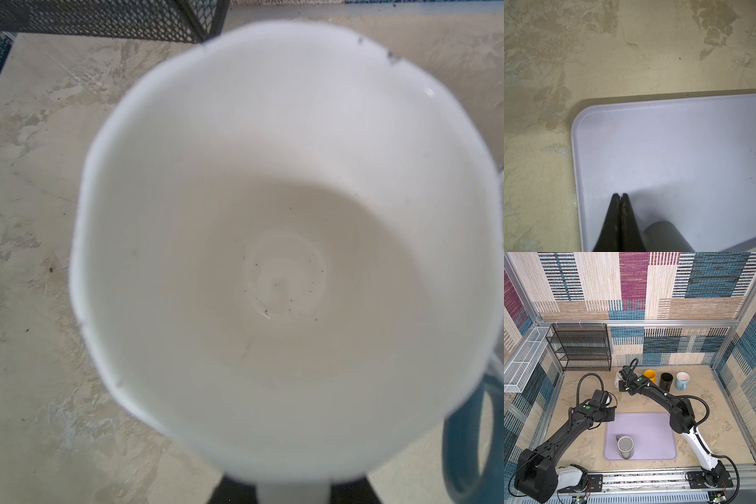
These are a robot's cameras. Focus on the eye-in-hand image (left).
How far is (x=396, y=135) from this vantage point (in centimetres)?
5.8

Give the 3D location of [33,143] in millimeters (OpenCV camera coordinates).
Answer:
(-228, -108, 340)

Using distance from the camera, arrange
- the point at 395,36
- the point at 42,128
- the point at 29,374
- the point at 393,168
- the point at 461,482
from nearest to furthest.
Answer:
the point at 393,168 → the point at 461,482 → the point at 395,36 → the point at 29,374 → the point at 42,128

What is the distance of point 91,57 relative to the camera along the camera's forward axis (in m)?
0.336

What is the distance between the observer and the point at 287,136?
67mm

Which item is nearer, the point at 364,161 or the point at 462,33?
the point at 364,161

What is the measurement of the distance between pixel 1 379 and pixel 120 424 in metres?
0.133

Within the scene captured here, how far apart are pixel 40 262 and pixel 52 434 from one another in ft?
0.459

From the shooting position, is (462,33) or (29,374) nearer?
(462,33)

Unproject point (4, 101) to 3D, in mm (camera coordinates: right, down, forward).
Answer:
(-282, -163, 375)

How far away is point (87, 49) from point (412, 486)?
46.9 centimetres

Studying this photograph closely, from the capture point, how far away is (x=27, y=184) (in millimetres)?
329

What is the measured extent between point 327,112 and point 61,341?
0.291 metres

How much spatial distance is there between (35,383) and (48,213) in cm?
14.5

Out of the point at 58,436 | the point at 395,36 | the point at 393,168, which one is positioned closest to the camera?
the point at 393,168

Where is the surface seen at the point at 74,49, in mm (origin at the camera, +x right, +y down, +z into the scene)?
(-196, -212, 350)

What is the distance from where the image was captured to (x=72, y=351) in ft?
0.863

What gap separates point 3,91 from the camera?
380mm

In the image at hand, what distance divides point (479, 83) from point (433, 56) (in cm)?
3.9

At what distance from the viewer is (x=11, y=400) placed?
27.7 centimetres

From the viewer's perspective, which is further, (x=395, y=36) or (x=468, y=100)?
(x=395, y=36)

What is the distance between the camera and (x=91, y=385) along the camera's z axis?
249mm

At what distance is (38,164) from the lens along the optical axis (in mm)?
330
